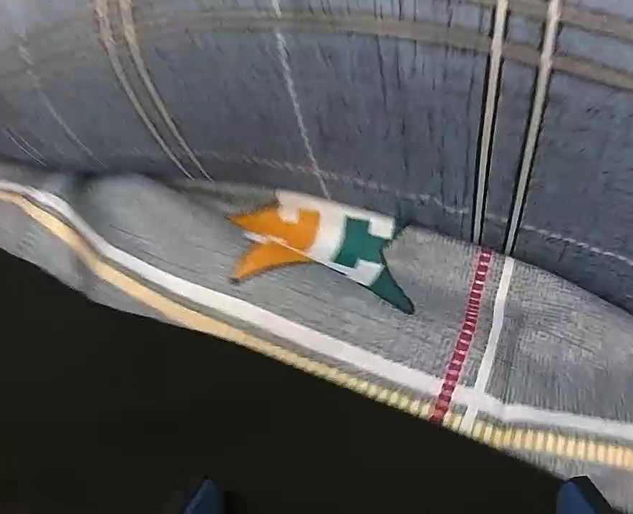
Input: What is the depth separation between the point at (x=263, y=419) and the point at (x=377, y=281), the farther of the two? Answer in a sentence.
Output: With the point at (x=263, y=419) set to zero depth, the point at (x=377, y=281) sits at 1.6 in.
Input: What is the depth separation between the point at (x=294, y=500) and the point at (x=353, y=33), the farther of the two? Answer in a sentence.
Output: With the point at (x=294, y=500) set to zero depth, the point at (x=353, y=33) sits at 1.3 in.
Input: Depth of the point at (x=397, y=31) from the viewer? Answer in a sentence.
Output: From the lens, the point at (x=397, y=31) is about 5.3 in away.
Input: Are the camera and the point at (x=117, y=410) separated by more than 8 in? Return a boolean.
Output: False
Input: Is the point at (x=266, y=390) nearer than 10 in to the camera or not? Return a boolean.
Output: True
